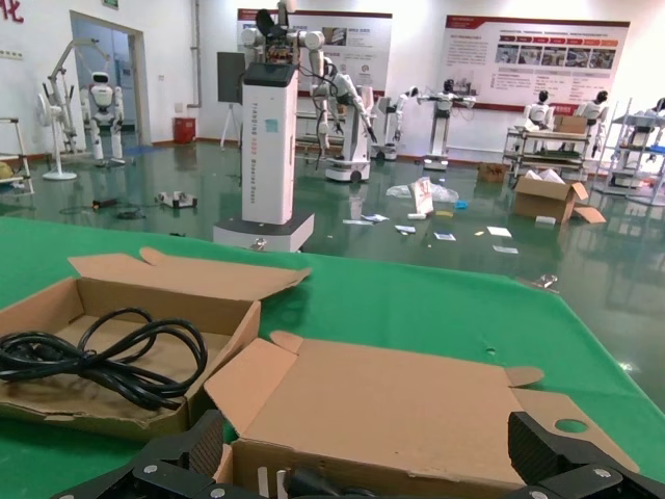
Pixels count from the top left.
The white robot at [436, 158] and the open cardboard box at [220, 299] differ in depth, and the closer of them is the open cardboard box.
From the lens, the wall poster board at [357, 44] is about 652.3 centimetres away.
